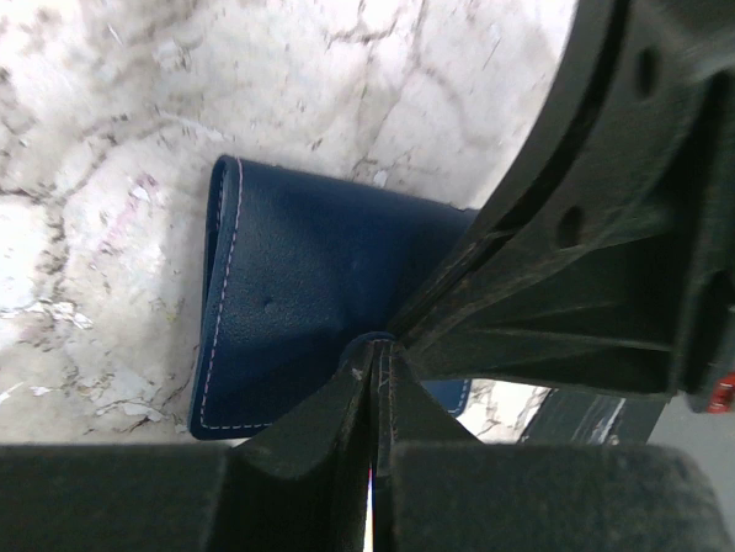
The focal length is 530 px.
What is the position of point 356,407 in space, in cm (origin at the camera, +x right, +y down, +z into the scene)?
(-0.2, 2.3, 9.6)

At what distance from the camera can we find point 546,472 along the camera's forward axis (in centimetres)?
3.2

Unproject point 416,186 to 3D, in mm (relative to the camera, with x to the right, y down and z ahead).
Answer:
(18, -32, 194)

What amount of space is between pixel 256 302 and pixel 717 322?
0.356ft

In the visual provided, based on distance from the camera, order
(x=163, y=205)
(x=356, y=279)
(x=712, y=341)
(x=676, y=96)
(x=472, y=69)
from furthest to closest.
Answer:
1. (x=472, y=69)
2. (x=356, y=279)
3. (x=163, y=205)
4. (x=712, y=341)
5. (x=676, y=96)

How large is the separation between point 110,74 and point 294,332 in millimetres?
78

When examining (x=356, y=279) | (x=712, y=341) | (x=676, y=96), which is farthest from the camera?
(x=356, y=279)

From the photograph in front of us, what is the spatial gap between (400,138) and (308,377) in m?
0.088

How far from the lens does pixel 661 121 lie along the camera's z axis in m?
0.079

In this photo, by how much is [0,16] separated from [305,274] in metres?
0.087

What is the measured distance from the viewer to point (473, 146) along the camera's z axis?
0.691ft

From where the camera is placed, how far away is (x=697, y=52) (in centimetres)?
7.0

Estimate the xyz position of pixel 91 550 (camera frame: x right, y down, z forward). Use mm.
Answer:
(-15, 15, 30)

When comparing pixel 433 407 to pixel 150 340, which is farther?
pixel 150 340

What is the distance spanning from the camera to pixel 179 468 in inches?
1.31

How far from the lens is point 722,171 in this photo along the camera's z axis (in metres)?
0.083

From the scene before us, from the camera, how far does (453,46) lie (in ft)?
0.646

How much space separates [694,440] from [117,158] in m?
0.457

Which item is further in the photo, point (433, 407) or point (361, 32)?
point (361, 32)

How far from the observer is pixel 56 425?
0.430 feet

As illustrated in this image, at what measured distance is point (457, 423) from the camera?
8.7cm

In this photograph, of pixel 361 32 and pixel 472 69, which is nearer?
pixel 361 32

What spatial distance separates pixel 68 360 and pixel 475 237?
104 mm
